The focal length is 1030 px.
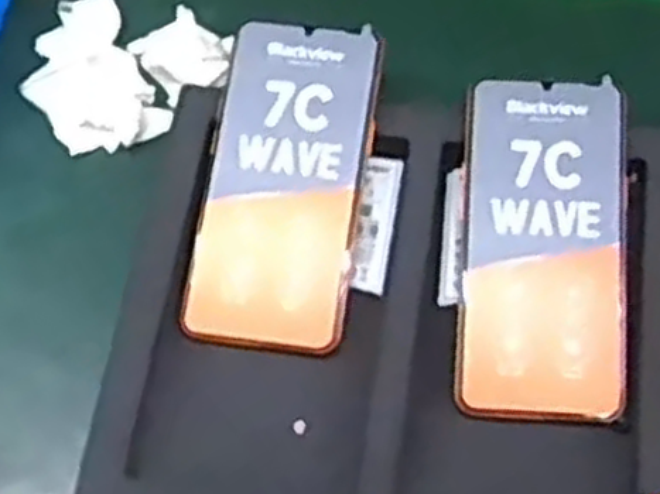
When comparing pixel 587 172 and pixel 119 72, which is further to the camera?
pixel 119 72

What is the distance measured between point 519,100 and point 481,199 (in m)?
0.052

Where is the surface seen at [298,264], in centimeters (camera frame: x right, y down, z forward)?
(-1.4, 0.8, 48.7)

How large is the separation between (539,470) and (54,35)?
0.342m

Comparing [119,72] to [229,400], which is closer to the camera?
[229,400]

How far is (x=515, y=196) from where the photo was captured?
0.482 meters

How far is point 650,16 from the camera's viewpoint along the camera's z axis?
22.61 inches

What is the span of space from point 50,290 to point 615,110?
0.287 meters

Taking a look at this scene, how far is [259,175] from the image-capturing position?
0.498m

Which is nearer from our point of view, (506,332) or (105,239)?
(506,332)

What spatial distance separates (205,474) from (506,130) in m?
0.210

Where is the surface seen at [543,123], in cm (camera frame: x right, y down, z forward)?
(10.2, -5.9, 48.6)

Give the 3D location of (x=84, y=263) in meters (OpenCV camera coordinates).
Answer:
(-0.120, 0.008, 0.515)

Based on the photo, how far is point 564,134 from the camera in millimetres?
485

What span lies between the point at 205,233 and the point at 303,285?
2.08 inches

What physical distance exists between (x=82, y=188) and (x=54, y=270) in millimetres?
46

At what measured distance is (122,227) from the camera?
1.693ft

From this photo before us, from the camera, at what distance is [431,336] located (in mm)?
476

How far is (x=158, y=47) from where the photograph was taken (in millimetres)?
553

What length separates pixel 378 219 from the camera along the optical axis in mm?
511

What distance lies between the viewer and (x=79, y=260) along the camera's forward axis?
516mm
